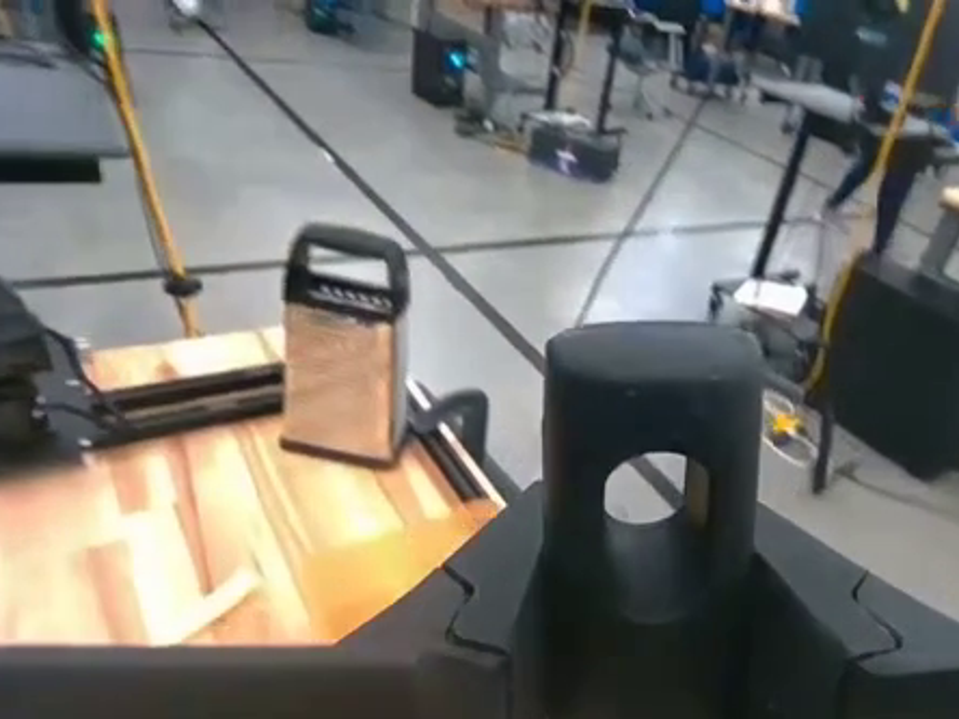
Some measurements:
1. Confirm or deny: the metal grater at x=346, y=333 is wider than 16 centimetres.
no
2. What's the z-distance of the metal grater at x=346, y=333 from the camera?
about 68.0 centimetres
